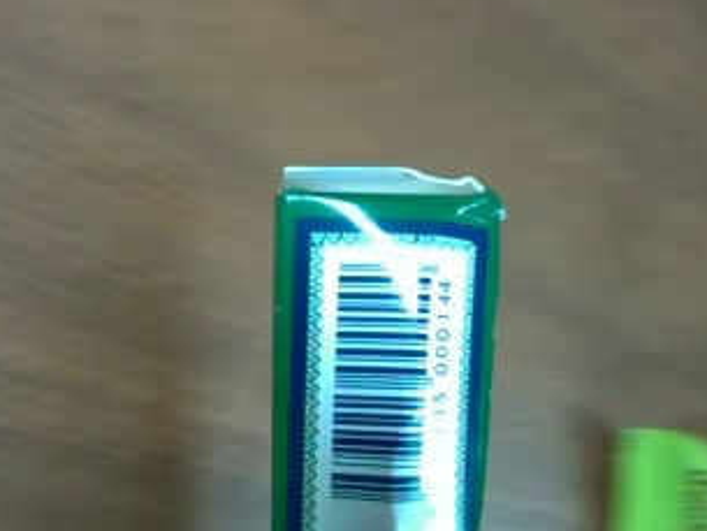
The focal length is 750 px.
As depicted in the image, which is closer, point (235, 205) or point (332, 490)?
point (332, 490)

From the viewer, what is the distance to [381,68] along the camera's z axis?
157mm

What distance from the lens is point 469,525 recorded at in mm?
77

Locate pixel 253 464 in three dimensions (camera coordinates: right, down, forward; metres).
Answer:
(-0.018, 0.036, 0.134)

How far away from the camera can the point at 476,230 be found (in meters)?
0.07

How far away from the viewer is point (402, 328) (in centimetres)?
7.4

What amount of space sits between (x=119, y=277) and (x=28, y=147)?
0.03m

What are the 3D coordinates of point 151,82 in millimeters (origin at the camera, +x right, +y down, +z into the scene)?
(-35, -32, 133)

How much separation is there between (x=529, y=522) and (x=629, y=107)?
0.11 m

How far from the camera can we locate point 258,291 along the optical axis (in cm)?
13.8

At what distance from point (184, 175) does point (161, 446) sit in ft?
0.15

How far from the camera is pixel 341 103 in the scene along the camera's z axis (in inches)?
5.97

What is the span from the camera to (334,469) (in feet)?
0.25

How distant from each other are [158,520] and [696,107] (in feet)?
0.58

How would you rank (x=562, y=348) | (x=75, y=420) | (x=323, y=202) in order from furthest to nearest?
1. (x=562, y=348)
2. (x=75, y=420)
3. (x=323, y=202)

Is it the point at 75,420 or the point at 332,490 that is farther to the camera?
the point at 75,420

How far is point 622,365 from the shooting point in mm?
184

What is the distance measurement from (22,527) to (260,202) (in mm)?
67

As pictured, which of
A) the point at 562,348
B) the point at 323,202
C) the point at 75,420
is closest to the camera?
the point at 323,202

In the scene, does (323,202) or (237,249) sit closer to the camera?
(323,202)

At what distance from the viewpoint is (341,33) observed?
0.504 ft

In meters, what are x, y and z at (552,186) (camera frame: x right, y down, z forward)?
(0.047, -0.019, 0.178)

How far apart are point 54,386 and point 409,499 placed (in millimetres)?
69
